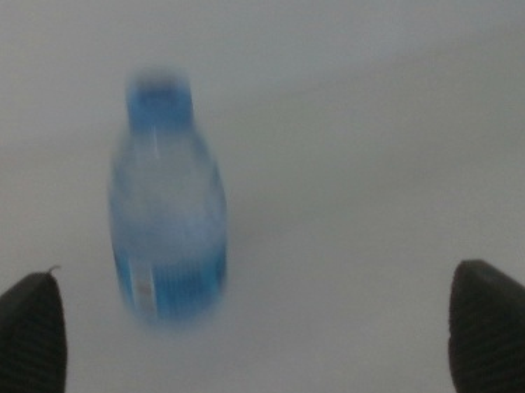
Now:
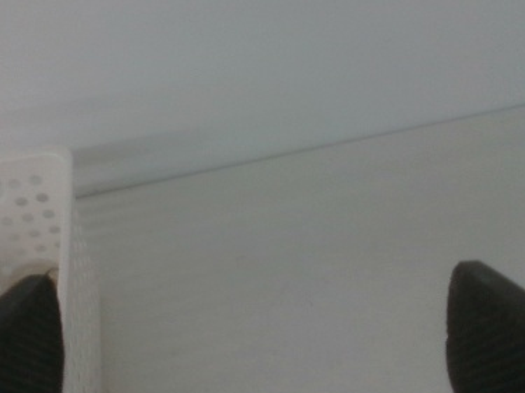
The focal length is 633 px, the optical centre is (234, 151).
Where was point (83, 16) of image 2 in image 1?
out of view
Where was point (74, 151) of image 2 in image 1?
out of view
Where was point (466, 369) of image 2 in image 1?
on the gripper
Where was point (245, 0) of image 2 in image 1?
out of view
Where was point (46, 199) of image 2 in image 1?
out of view
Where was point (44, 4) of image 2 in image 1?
out of view
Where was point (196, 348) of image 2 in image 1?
out of view
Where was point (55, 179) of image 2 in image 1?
out of view
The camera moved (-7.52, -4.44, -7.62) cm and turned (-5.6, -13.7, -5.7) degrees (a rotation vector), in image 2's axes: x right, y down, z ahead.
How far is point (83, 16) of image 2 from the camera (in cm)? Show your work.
In image 1: out of view, so can't triangulate
Depth by eye ≈ 51.5 cm
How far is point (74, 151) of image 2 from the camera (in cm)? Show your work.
In image 1: out of view, so can't triangulate
Depth by eye ≈ 60.0 cm
